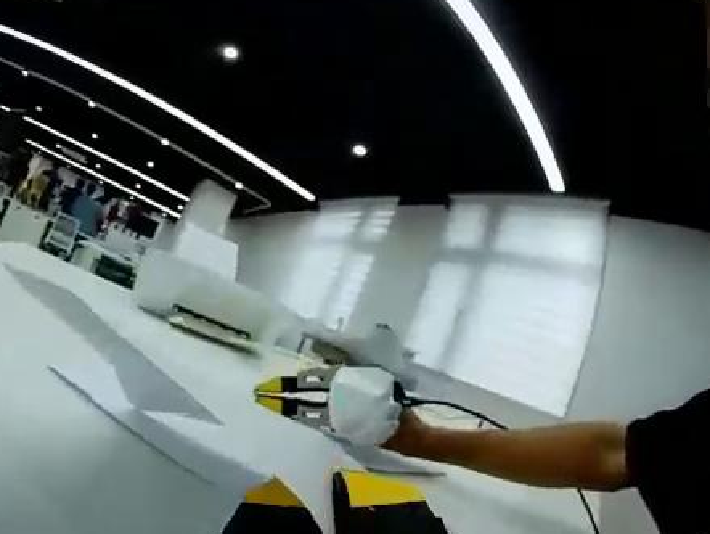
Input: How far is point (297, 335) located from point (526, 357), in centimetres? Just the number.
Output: 274
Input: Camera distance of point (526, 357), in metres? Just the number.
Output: 2.27
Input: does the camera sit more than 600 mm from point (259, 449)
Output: No.
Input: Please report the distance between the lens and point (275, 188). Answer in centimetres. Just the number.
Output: 564
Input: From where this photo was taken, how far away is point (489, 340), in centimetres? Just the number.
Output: 255
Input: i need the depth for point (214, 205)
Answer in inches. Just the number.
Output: 223
